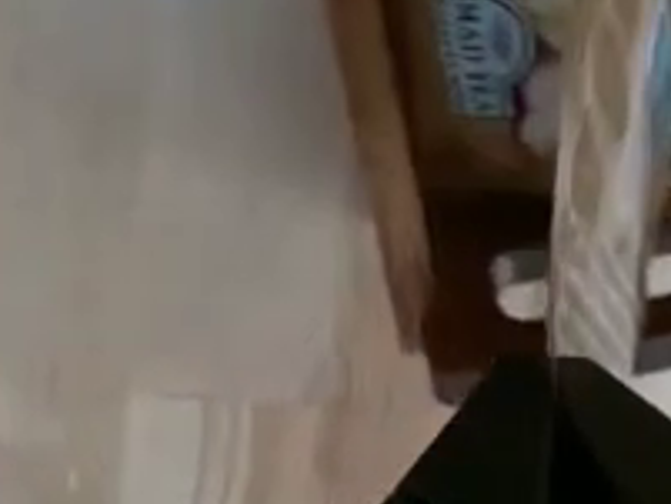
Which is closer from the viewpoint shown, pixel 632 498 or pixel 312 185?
pixel 632 498

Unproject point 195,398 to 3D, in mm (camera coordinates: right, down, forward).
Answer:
(-32, 34, 257)

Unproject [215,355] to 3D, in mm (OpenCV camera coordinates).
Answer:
(-26, 23, 251)

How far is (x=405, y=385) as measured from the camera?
258mm

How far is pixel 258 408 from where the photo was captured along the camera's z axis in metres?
0.259

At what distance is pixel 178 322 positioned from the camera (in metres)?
0.246

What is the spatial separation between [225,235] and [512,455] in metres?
0.159

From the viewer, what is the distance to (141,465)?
26.7 centimetres

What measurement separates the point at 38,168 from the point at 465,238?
92mm

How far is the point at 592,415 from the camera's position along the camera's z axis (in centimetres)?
8.7

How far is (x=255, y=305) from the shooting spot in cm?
24.4

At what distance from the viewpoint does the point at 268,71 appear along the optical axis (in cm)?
21.5

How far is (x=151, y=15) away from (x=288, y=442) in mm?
110

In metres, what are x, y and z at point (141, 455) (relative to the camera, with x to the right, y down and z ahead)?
(-0.045, 0.048, 0.266)

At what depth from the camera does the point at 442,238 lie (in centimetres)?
18.5

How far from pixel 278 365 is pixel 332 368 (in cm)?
1.2

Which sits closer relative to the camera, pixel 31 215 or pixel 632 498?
pixel 632 498

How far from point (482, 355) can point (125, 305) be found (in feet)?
0.312

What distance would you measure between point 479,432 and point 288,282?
0.517 feet

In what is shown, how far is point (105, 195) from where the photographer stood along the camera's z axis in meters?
0.228
